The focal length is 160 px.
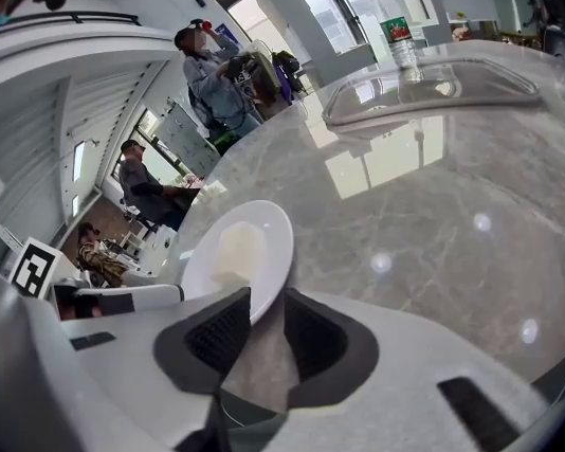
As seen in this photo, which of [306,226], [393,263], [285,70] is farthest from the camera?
[285,70]

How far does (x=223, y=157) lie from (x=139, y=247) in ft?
16.729

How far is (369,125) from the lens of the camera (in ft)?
0.594

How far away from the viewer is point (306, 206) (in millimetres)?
162

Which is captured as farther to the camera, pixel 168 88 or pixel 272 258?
pixel 168 88

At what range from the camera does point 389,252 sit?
3.85 inches

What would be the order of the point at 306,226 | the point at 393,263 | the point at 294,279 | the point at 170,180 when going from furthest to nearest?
1. the point at 170,180
2. the point at 306,226
3. the point at 294,279
4. the point at 393,263

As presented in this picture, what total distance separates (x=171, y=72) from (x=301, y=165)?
11.983 ft

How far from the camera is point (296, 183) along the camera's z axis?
0.193 metres

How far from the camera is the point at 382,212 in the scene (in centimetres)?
11.5

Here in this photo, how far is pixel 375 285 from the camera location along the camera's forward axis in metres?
0.092

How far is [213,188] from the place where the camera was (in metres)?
0.360

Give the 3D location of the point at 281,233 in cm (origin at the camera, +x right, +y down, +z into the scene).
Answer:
(0.0, 0.7, 14.2)

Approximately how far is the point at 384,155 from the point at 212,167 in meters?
3.387

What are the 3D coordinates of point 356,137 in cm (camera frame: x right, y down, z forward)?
(9.9, -11.4, 18.3)

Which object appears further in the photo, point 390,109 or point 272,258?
point 390,109

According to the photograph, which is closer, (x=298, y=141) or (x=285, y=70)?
(x=298, y=141)

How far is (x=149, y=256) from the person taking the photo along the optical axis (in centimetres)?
303.2

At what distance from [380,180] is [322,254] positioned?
0.280 feet

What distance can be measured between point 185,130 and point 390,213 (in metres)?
3.335

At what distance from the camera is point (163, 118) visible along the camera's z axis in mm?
2063

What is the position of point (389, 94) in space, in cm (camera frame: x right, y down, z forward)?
(19.1, -21.5, 19.4)

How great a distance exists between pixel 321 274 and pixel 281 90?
2.885 meters
